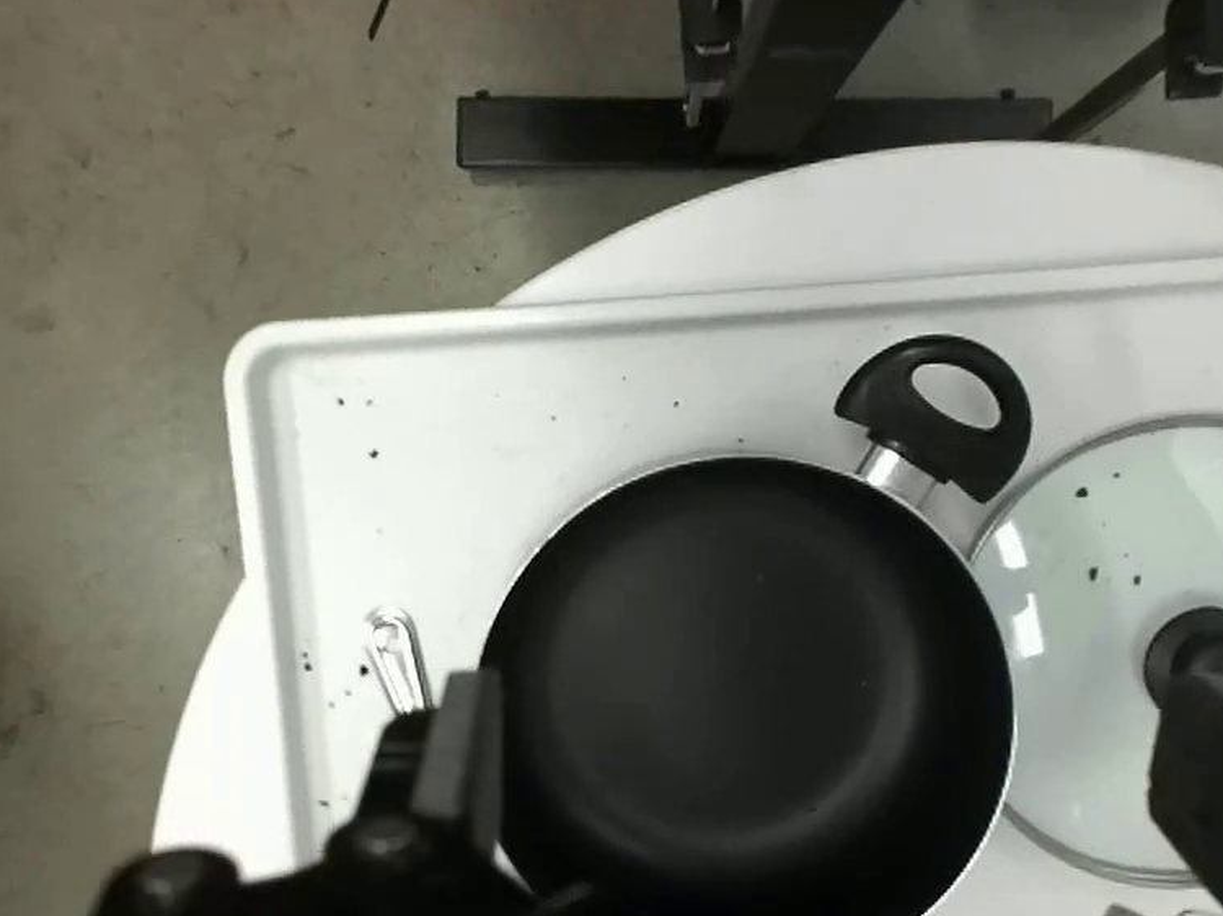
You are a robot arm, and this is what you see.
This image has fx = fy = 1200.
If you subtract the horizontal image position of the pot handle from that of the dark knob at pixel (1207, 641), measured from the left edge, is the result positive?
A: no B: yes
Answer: B
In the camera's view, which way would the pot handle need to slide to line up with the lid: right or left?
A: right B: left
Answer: A
